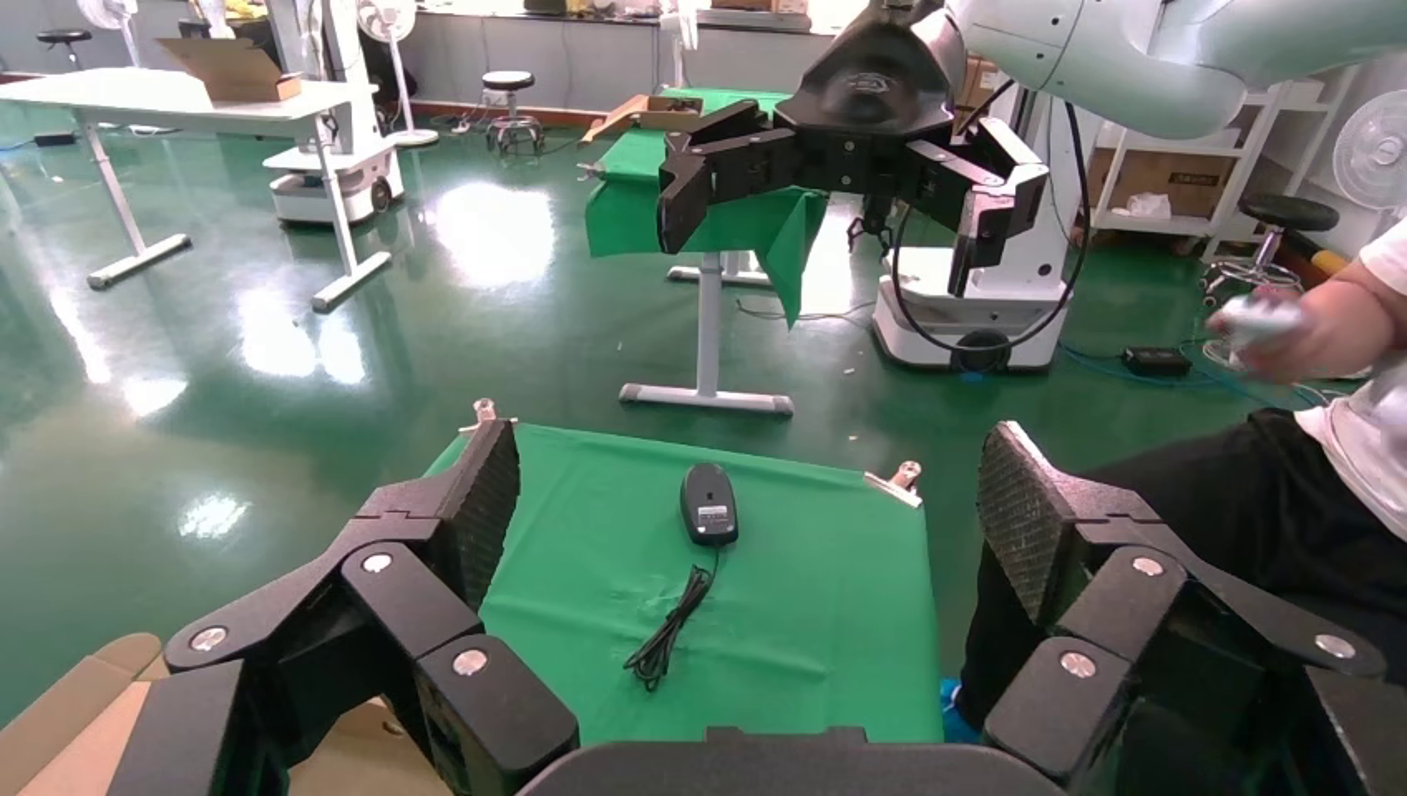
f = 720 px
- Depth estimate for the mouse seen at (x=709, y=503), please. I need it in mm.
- 945 mm
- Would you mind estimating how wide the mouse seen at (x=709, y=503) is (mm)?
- 72 mm
